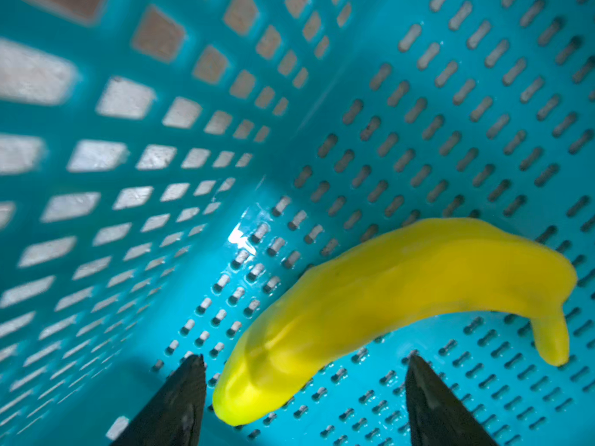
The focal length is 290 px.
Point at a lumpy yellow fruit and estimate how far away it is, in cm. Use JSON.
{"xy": [445, 266], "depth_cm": 9.8}
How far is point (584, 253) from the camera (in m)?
0.119
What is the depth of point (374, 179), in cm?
11.9
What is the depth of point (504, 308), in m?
0.109
